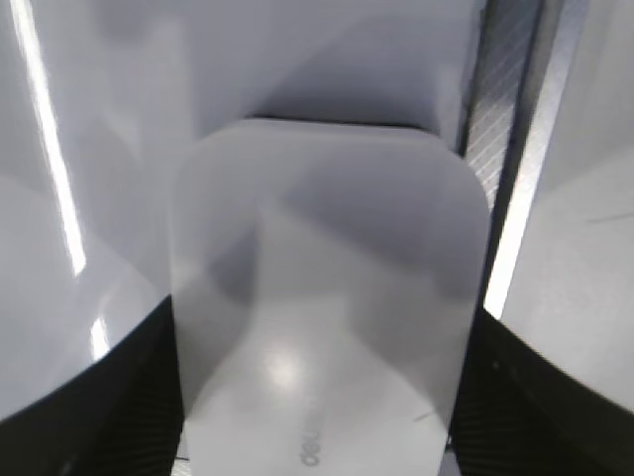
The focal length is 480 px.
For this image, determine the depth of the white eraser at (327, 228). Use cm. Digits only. 9.2
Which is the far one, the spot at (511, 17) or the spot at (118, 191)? spot at (118, 191)
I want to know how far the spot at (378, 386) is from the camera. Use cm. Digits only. 10.4
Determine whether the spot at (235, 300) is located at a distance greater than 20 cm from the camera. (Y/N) N
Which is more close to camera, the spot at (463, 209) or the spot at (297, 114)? spot at (463, 209)
